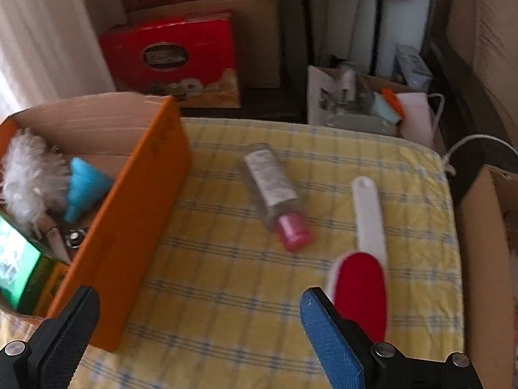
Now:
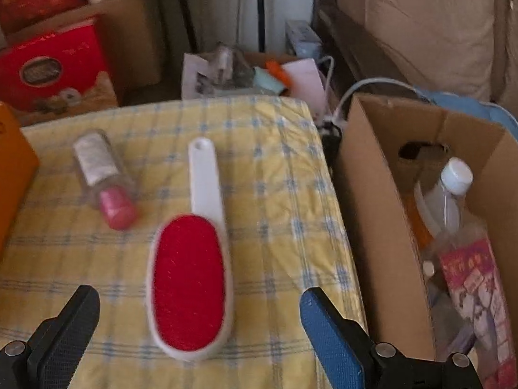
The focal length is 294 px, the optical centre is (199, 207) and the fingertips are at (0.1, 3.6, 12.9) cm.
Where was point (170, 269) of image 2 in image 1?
[346, 299]
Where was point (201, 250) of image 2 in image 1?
[371, 285]
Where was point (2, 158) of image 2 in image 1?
[168, 156]
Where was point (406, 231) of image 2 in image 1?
[511, 296]
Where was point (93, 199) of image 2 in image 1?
[270, 219]
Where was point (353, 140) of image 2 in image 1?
[477, 204]
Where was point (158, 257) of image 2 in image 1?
[337, 286]
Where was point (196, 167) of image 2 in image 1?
[361, 205]
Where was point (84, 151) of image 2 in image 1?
[258, 166]
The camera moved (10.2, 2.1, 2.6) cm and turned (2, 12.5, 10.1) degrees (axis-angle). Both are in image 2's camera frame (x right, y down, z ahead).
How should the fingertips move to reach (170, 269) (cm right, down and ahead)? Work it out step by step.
Same point in image 1: (346, 299)
Lens distortion: too large to triangulate
Estimated depth ~ 19.5 cm
Right of the camera = (x - centre x) * depth / focal length = (170 - 199) * 19.5 / 294 = -1.9 cm
Down from the camera = (y - centre y) * depth / focal length = (269 - 207) * 19.5 / 294 = 4.1 cm
Offset = (right, down, depth) - fingertips = (-1.9, 4.1, 19.5) - (0.1, 3.6, 12.9) = (-2.0, 0.5, 6.6) cm
Would the fingertips close on that exact spot? no
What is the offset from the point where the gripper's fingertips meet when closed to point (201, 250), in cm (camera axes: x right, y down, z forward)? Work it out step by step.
Same point in image 1: (371, 285)
Lens distortion: too large to triangulate
Estimated depth ~ 20.1 cm
Right of the camera = (x - centre x) * depth / focal length = (201 - 199) * 20.1 / 294 = 0.1 cm
Down from the camera = (y - centre y) * depth / focal length = (250 - 207) * 20.1 / 294 = 2.9 cm
Offset = (right, down, depth) - fingertips = (0.1, 2.9, 20.1) - (0.1, 3.6, 12.9) = (0.0, -0.7, 7.2) cm
Would the fingertips close on that exact spot? no
